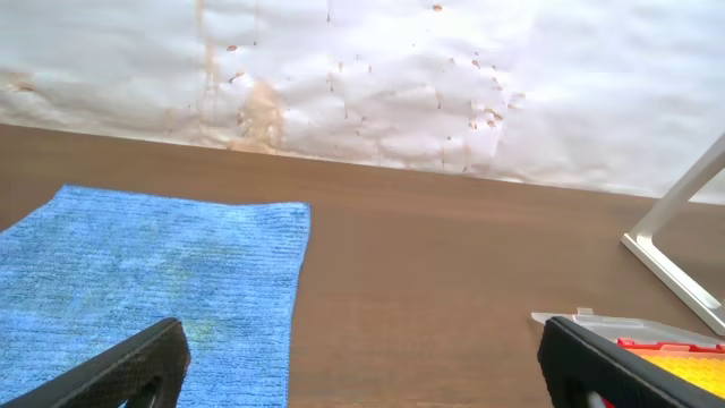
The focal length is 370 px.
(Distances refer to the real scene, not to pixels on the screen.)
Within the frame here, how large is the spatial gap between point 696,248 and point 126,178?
797 mm

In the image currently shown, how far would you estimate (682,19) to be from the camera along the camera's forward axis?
0.536 meters

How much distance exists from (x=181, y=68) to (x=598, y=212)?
2.245 feet

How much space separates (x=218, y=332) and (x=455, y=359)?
19.7cm

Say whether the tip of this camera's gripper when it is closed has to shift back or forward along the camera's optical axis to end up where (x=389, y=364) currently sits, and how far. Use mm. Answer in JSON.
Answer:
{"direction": "forward", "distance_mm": 197}

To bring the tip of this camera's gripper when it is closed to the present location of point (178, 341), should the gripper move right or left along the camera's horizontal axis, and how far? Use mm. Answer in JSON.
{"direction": "left", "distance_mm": 48}

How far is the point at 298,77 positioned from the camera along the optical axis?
0.562 metres

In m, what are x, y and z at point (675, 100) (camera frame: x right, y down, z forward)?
(0.516, -0.171, 0.589)

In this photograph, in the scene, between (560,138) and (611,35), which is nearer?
(611,35)

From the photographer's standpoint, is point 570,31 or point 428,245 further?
point 570,31

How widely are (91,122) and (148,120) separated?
0.312ft

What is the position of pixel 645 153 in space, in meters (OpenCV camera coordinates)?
(0.499, -0.090, 0.630)

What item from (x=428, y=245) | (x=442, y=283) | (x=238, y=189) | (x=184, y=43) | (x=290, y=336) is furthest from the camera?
(x=184, y=43)

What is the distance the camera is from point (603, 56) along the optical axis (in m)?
0.556

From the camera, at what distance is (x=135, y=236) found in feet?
1.255

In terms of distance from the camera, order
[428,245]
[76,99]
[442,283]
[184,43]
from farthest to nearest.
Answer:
[76,99] > [184,43] > [428,245] > [442,283]

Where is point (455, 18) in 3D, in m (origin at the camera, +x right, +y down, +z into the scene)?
(0.144, -0.270, 0.529)

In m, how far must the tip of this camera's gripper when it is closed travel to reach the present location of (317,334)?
0.228

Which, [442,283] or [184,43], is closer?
[442,283]

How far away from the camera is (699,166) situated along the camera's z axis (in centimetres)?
41.8

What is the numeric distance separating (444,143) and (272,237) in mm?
344

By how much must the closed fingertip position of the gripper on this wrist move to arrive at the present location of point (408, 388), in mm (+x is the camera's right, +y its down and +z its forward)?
(39, 103, 181)

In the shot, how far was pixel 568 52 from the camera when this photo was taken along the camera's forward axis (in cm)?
55.3

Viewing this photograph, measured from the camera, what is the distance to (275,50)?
544 mm

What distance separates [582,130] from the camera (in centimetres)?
60.9

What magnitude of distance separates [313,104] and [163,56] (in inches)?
9.09

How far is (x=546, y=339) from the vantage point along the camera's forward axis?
8.9 cm
